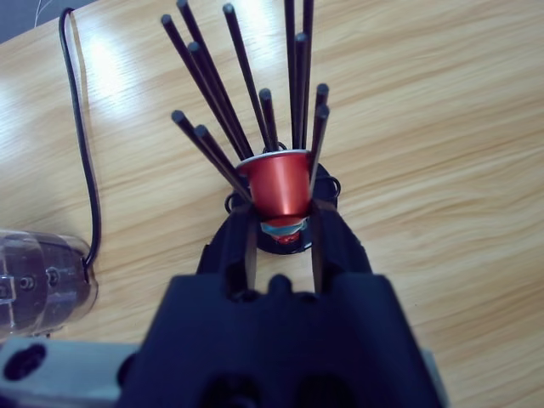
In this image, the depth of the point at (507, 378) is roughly 226mm.
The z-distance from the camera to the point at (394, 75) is 283mm.
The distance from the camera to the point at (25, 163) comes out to 300mm.
